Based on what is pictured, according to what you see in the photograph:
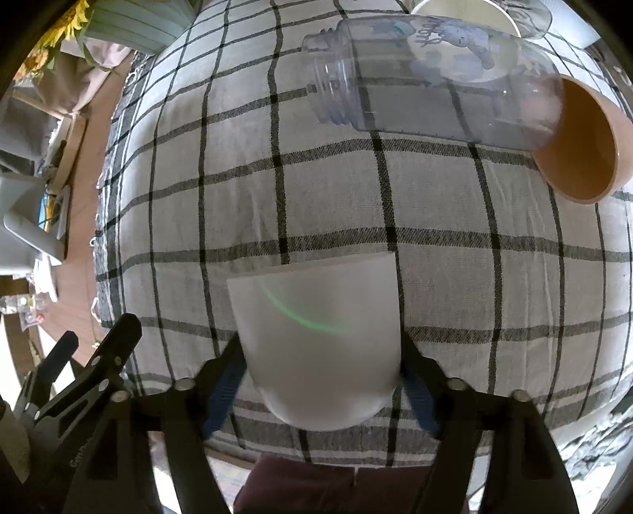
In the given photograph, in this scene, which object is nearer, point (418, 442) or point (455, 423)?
point (455, 423)

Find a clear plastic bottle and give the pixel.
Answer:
(431, 79)

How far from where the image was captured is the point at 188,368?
0.160 m

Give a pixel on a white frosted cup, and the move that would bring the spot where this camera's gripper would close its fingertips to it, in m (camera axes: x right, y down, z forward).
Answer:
(316, 339), offset (-0.002, -0.016, -0.058)

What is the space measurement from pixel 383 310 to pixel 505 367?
105 millimetres

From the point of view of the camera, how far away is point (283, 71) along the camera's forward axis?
13.3cm

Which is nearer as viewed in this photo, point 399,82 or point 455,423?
point 455,423

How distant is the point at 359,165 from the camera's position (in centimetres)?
12.5

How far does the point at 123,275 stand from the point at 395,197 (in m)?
0.239

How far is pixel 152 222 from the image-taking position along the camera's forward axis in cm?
16.4

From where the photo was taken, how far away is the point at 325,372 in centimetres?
7.2

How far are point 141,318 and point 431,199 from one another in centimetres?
23.8

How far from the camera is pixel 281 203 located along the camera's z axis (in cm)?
13.6

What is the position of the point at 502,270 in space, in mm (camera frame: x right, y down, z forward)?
(101, -1, 108)

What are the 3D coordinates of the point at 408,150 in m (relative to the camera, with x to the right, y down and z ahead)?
(0.049, -0.068, 0.118)

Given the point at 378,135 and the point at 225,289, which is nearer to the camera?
the point at 378,135

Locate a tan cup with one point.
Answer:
(582, 146)

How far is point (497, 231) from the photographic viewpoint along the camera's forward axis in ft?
0.354

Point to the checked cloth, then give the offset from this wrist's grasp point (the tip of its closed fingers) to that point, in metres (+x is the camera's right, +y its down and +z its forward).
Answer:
[336, 206], offset (0.008, -0.072, 0.000)

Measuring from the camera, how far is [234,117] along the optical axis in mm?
143

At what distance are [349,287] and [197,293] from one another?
0.408 ft
